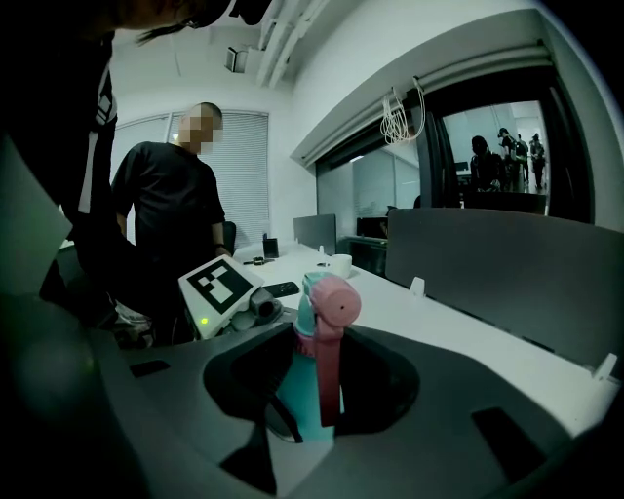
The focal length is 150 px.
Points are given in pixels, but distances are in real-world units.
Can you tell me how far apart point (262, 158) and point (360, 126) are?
1110 mm

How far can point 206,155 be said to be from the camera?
1214mm

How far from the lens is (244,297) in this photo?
14.2 cm

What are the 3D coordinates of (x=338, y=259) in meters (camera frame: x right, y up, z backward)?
(0.097, -0.034, -0.543)

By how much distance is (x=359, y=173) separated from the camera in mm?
1302

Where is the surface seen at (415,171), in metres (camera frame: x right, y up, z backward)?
(0.642, 0.498, -0.745)

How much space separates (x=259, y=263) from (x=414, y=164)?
106.9cm

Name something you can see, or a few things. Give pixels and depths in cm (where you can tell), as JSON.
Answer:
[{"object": "person", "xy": [172, 211]}, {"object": "pink trigger", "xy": [330, 375], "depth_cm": 8.2}]

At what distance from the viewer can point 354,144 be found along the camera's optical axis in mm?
1221

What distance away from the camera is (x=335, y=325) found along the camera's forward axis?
3.02 inches

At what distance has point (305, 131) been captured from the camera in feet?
3.739

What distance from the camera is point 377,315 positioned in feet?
1.057

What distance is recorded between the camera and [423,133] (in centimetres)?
52.7

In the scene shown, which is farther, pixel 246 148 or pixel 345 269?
pixel 246 148

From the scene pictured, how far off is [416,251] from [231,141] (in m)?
1.921

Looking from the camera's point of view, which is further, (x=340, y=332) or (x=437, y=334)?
(x=437, y=334)

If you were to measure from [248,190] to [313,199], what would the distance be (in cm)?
77.4
